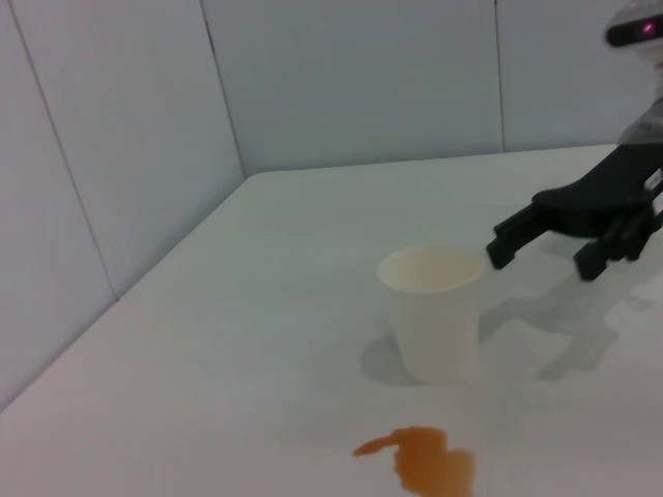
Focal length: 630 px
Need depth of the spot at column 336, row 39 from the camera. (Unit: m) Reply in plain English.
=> Seen from the camera, the spot at column 336, row 39 lies at a depth of 0.845 metres.
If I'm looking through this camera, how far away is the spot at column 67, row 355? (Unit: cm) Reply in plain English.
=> The spot at column 67, row 355 lies at roughly 55.2 centimetres from the camera.
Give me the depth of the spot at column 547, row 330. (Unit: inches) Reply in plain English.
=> Relative to the camera, the spot at column 547, row 330 sits at a depth of 19.1 inches.
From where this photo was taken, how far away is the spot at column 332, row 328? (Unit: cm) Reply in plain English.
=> In this image, the depth of the spot at column 332, row 328 is roughly 53.0 centimetres.
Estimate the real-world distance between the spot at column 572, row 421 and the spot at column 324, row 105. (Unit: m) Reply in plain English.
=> The distance separating the spot at column 572, row 421 and the spot at column 324, row 105 is roughly 0.609 metres.
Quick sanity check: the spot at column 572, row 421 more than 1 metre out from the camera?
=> no
